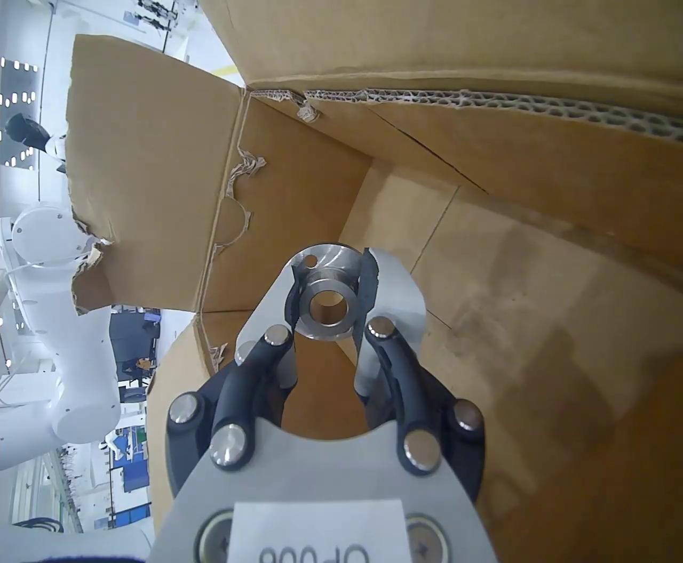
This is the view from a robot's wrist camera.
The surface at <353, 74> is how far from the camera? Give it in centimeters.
The camera is 9.0 cm from the surface at <353, 74>.
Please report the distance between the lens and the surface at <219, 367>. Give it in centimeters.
Maybe 23.5 cm.
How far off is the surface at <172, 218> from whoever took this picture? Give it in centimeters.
23.0 cm.
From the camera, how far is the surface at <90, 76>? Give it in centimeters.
About 16.3 cm from the camera.
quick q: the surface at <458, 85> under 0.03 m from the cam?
No.
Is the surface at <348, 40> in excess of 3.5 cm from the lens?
Yes.
